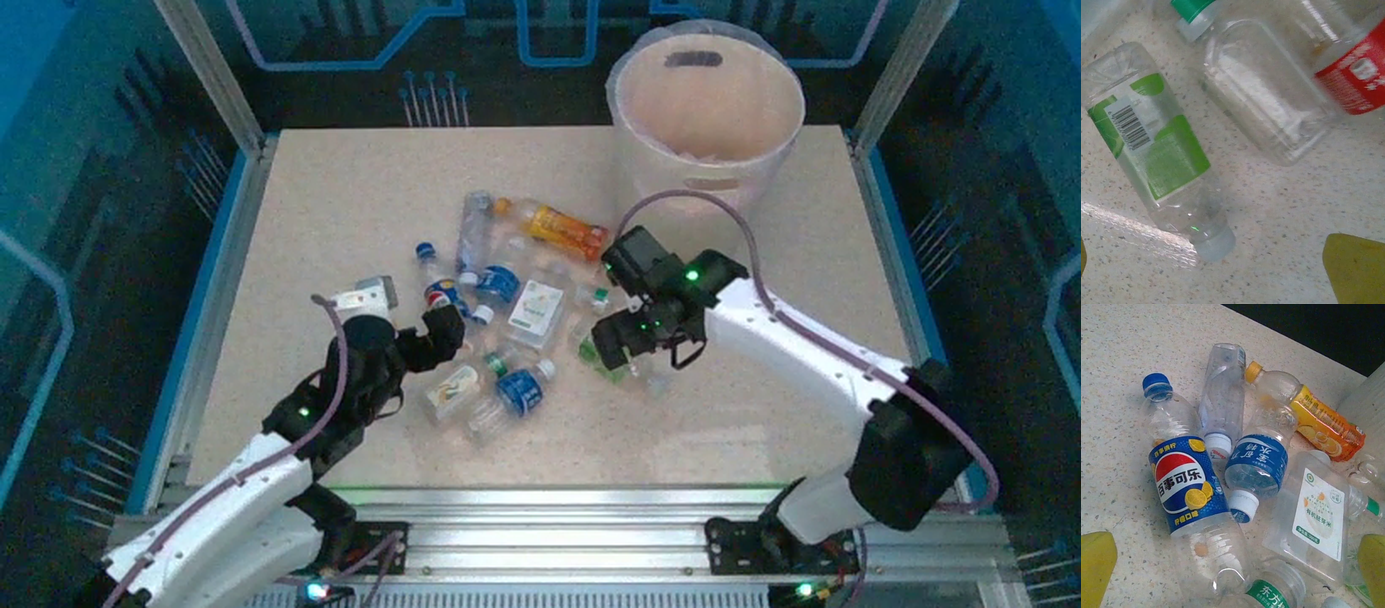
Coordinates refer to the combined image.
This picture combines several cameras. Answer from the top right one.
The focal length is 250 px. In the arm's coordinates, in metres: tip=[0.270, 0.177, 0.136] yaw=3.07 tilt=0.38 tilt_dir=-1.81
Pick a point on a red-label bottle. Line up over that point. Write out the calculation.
Red-label bottle: pixel (1363, 63)
Spot straight below the gripper: (1195, 198)
Gap right in the picture ≈ 0.109 m
Gap up in the picture ≈ 0.086 m
Picture right, in the arm's axes = (cos(yaw), sin(yaw)) = (cos(3.07), sin(3.07)) = (-0.997, 0.072)
Picture up, in the arm's axes = (-sin(yaw), cos(yaw)) = (-0.072, -0.997)
Move = gap right × picture right + gap up × picture up = 0.109 × (-0.997, 0.072) + 0.086 × (-0.072, -0.997) = (-0.115, -0.078) m
New position = tip + move = (0.270, 0.177) + (-0.115, -0.078) = (0.155, 0.099) m
Length of the move = √((-0.115)² + (-0.078)²) = 0.139 m
Lined up to begin with (within 0.02 m)? 0.139 ≥ 0.02, so no
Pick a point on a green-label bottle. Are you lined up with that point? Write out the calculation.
Green-label bottle: pixel (1157, 145)
Spot straight below the gripper: (1195, 198)
Gap right in the picture ≈ -0.024 m
Gap up in the picture ≈ 0.034 m
Picture right, in the arm's axes = (cos(yaw), sin(yaw)) = (cos(3.07), sin(3.07)) = (-0.997, 0.072)
Picture up, in the arm's axes = (-sin(yaw), cos(yaw)) = (-0.072, -0.997)
Move = gap right × picture right + gap up × picture up = -0.024 × (-0.997, 0.072) + 0.034 × (-0.072, -0.997) = (0.021, -0.036) m
New position = tip + move = (0.270, 0.177) + (0.021, -0.036) = (0.291, 0.141) m
Length of the move = √(0.021² + (-0.036)²) = 0.042 m
Lined up (within 0.02 m)? 0.042 ≥ 0.02, so no
